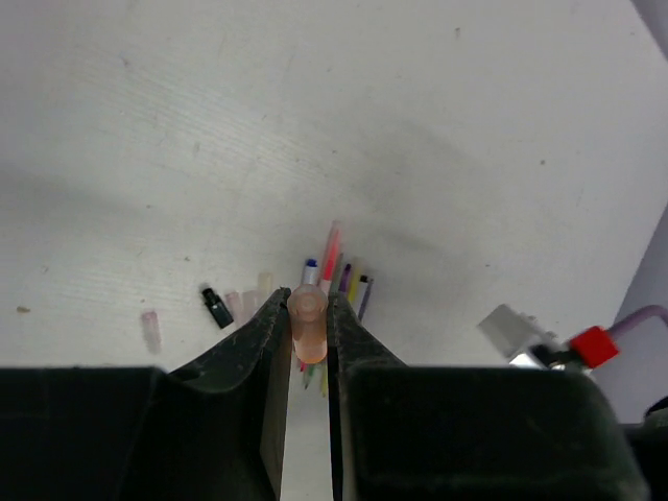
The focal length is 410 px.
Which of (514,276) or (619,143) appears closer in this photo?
(514,276)

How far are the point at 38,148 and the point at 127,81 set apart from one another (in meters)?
0.066

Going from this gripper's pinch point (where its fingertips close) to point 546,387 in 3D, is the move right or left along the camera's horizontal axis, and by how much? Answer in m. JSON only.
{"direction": "right", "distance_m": 0.023}

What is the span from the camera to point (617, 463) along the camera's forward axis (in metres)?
0.030

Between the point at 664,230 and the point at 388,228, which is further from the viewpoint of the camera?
the point at 664,230

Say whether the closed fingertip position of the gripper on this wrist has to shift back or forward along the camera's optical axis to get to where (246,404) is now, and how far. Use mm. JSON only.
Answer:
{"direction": "back", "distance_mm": 86}

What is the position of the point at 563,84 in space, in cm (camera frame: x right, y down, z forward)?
(27.1, -19.5, 46.4)

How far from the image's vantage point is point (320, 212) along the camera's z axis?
0.351 m

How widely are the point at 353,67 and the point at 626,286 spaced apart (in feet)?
2.193

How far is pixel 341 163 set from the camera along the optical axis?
347 mm

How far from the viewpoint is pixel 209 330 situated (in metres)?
0.330

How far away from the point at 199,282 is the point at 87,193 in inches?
3.88

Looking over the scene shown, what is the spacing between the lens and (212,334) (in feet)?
1.089

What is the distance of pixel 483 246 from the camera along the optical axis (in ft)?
1.567

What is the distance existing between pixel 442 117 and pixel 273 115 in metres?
0.173

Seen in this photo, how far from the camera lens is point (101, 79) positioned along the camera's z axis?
245mm

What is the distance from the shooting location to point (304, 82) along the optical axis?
0.310m

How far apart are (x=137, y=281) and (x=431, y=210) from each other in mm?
280

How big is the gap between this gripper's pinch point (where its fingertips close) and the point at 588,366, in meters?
0.170

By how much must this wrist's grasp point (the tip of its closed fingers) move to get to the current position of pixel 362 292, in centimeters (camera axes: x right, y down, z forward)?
(4.0, 2.0, 24.3)

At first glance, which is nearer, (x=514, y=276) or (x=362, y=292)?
(x=362, y=292)

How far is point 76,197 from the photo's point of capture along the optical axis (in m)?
0.256

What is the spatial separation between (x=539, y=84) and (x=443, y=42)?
0.152m

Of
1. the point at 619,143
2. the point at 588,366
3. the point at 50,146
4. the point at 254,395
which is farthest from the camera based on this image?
the point at 619,143

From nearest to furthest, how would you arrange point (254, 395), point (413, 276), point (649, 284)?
point (254, 395) < point (413, 276) < point (649, 284)

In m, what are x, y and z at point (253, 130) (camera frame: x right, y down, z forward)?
(-0.054, -0.091, 0.301)

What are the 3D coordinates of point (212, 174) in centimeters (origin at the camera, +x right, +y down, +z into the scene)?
(-8.2, -5.7, 29.5)
